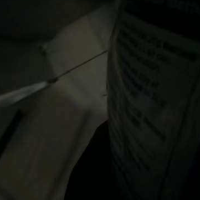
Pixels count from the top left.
Check whether the distance from the camera to the spot at pixel (93, 100) is below 200 centimeters. Reply YES or NO.
YES.
Depth reading at the pale carton at (170, 92), in cm?
Approx. 6.3 centimeters.
Can you tell if the spot at pixel (164, 95) is closer to the camera than the spot at pixel (90, 110)? Reply YES or NO.
YES.
Checking: how far is the pale carton at (170, 92) from the spot at pixel (125, 172), in cm?
Approx. 2.8 centimeters.
What distance is the spot at pixel (125, 172) from the camera at, in cm?
Approx. 6.7 centimeters.
